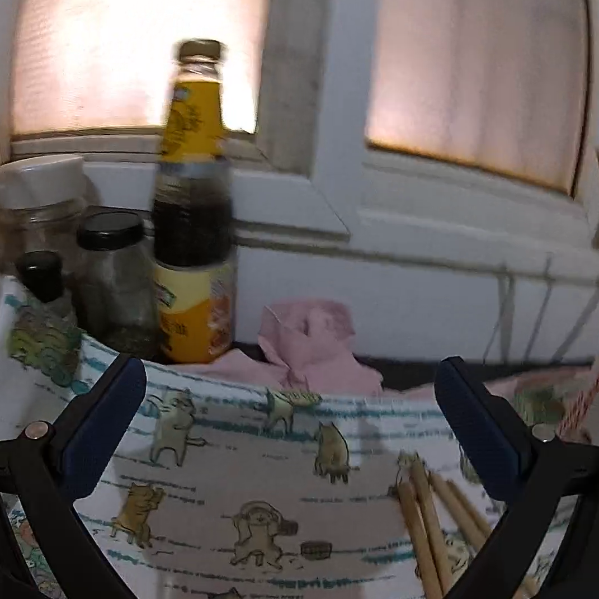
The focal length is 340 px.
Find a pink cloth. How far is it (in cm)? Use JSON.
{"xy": [306, 337], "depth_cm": 24.4}
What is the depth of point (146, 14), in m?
0.244
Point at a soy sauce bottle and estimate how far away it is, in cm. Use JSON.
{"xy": [194, 271], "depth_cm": 22.0}
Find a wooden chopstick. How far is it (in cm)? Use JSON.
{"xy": [405, 494], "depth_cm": 16.4}
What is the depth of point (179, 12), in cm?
24.4
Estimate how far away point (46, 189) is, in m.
0.197
